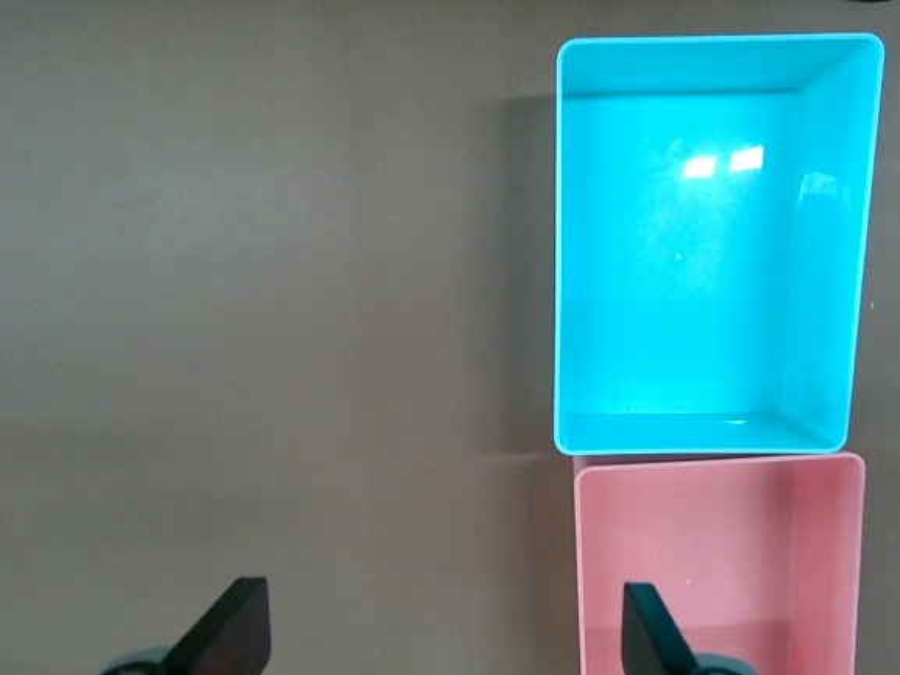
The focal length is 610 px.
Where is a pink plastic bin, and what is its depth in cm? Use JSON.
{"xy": [747, 541], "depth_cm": 61.3}
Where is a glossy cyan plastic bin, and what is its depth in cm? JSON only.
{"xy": [716, 155], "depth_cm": 54.8}
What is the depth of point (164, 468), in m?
0.614
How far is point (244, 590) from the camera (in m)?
0.139
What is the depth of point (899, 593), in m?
0.620
